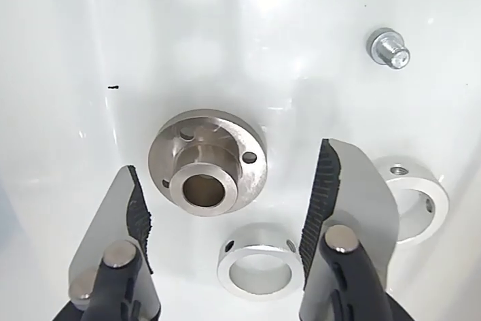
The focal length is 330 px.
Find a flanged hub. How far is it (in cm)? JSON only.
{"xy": [206, 163], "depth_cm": 13.6}
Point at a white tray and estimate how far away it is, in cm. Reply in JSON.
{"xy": [37, 27], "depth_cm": 12.8}
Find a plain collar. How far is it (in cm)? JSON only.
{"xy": [260, 271], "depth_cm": 21.1}
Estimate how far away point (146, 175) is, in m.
0.168
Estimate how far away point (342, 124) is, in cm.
14.8
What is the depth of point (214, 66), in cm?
13.4
